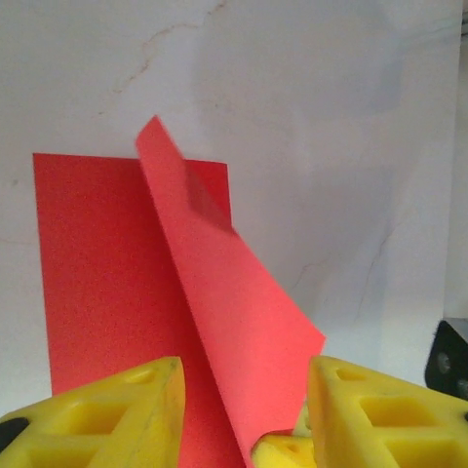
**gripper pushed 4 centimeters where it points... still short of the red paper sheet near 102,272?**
yes

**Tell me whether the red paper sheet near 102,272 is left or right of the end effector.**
left

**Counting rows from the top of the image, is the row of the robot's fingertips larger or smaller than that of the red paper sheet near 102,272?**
larger

